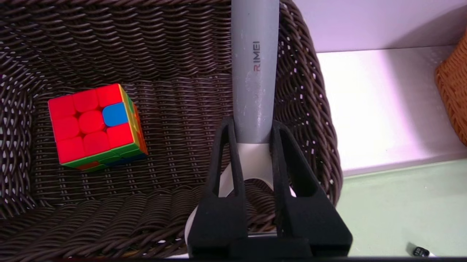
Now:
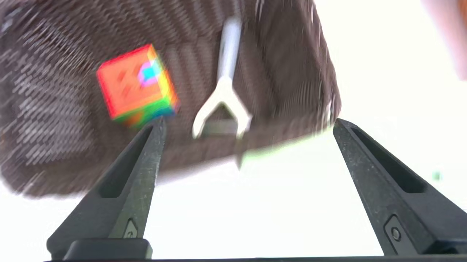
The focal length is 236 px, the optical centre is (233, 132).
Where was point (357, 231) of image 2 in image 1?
out of view
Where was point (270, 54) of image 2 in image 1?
hidden
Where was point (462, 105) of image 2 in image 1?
[439, 182]
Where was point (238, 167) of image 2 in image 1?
hidden
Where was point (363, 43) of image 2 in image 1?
[350, 105]
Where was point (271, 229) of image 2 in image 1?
out of view
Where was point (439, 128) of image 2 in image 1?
[420, 204]
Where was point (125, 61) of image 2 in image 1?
[85, 98]
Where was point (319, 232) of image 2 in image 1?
out of view
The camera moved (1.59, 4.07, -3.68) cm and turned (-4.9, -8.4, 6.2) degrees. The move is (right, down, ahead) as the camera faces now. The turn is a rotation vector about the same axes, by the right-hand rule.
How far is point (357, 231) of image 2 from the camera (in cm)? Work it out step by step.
In image 1: out of view, so can't triangulate
Depth by eye ≈ 26.0 cm
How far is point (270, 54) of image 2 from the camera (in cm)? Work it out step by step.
In image 1: hidden, so can't triangulate
Depth by eye ≈ 28.9 cm
